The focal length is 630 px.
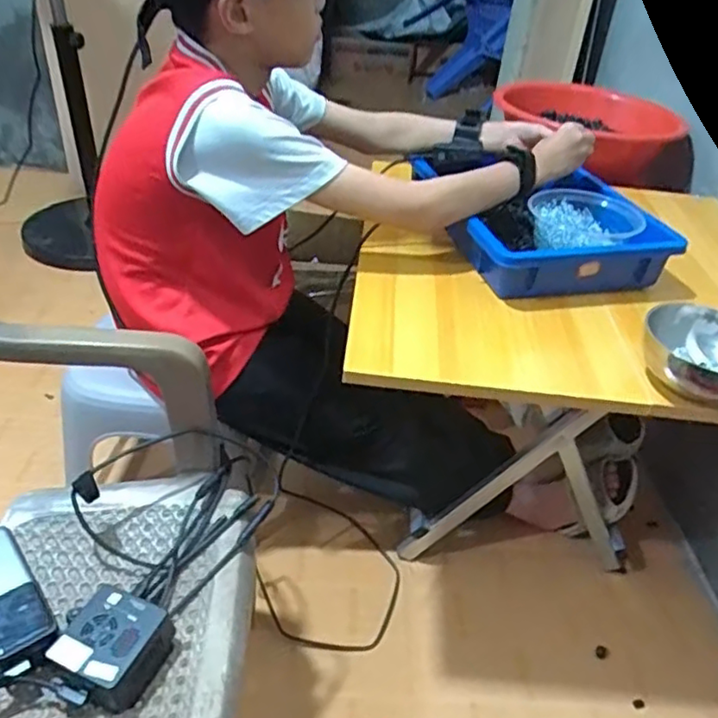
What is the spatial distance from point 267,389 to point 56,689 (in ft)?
1.376

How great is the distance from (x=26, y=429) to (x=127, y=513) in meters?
0.641

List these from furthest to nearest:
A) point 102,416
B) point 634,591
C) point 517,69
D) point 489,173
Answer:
point 517,69, point 634,591, point 102,416, point 489,173

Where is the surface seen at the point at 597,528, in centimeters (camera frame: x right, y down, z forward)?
(40.2, 28.6, 106.6)

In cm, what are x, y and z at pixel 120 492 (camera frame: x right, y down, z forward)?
(-26.4, 14.8, 69.9)

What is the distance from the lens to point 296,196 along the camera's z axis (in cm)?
70.0

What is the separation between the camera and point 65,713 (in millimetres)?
535

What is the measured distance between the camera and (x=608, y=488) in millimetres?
1000

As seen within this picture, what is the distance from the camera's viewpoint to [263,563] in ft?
3.314

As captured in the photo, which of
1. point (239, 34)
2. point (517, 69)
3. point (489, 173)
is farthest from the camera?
point (517, 69)

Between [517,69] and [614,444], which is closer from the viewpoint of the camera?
[614,444]

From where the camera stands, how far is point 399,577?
1.015 m

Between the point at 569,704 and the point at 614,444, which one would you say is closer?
the point at 569,704

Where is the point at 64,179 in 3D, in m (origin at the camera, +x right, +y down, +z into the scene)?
(-1.036, -0.632, 2.222)

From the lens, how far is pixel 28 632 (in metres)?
0.542

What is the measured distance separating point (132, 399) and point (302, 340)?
246mm

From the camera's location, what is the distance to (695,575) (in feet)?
3.517

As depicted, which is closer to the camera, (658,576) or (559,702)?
(559,702)

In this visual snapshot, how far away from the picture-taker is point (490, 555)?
107.1 centimetres

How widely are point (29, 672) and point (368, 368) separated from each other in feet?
1.296

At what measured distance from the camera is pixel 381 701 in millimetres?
855

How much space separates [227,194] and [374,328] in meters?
0.219

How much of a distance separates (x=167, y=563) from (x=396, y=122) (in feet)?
2.243
